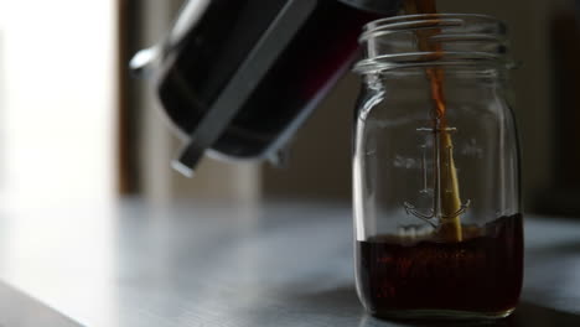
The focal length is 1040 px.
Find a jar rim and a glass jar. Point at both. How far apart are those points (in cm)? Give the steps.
Jar rim: at (448, 37), depth ~ 45.5 cm
Glass jar: at (435, 170), depth ~ 46.6 cm
Gap in the image plane ~ 5.8 cm
Depth gap = 46.6 - 45.5 = 1.1 cm
Total distance = sqrt(gap in the image plane**2 + depth gap**2) = sqrt(5.8**2 + 1.1**2) = 5.9 cm
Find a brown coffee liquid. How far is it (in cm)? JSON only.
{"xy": [444, 271], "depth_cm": 44.2}
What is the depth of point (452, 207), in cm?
45.9
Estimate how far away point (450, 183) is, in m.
0.463
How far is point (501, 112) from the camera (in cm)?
48.0
